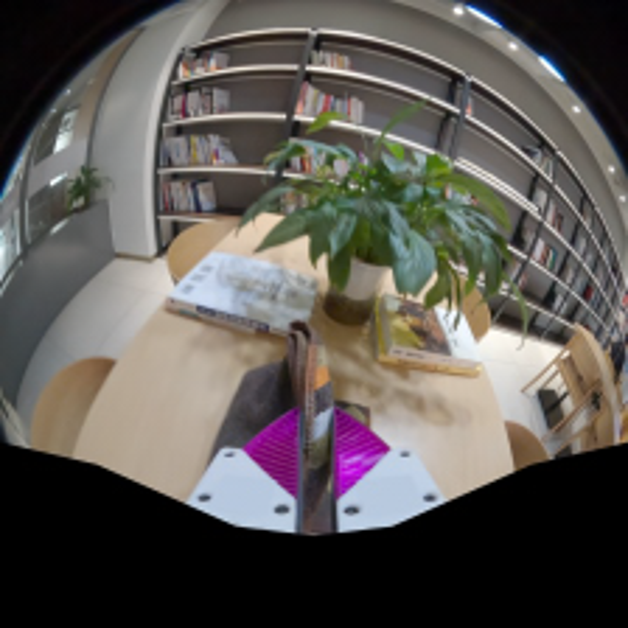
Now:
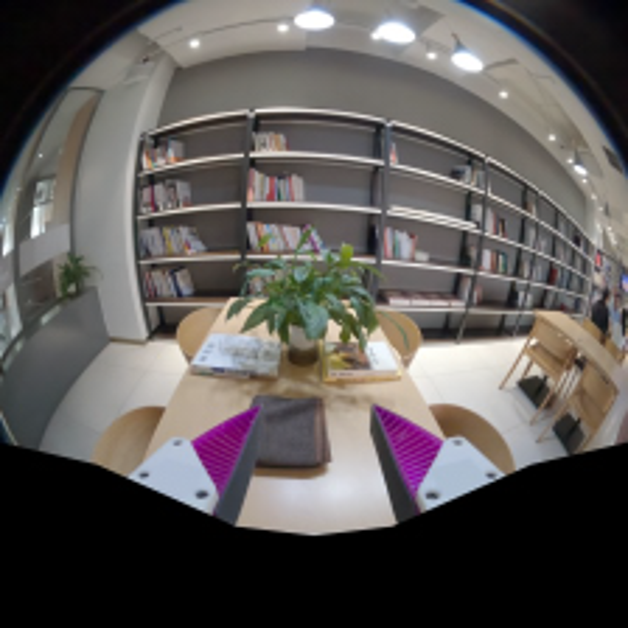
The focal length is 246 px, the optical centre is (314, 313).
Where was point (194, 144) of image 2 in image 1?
[241, 56]
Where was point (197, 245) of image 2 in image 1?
[227, 156]
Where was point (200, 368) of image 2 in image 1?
[180, 304]
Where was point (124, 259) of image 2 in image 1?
[142, 169]
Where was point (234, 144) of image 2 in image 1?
[288, 58]
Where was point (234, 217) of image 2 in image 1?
[275, 131]
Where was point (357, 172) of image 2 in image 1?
[426, 114]
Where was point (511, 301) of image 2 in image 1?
[547, 301]
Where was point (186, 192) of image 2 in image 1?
[223, 100]
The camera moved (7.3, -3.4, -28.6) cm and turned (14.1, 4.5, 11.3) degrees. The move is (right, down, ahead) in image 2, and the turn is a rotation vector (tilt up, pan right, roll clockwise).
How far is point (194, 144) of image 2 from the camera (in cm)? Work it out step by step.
Same point in image 1: (241, 56)
Lens distortion: too large to triangulate
Depth by eye ≈ 160.3 cm
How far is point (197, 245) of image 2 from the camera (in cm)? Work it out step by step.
Same point in image 1: (227, 156)
Lens distortion: too large to triangulate
Depth by eye ≈ 191.5 cm
